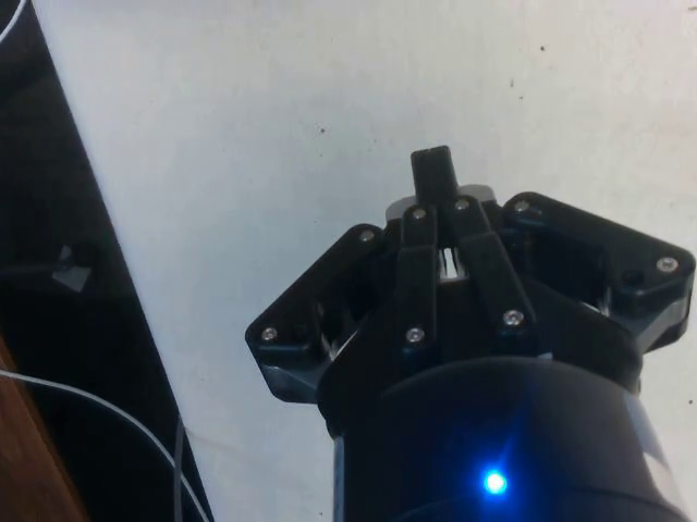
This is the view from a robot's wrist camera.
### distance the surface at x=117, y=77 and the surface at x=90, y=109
about 3.3 cm

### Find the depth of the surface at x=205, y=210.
about 46.9 cm

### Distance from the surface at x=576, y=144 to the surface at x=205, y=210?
about 25.0 cm

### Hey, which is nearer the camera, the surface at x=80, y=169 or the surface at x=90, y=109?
the surface at x=90, y=109

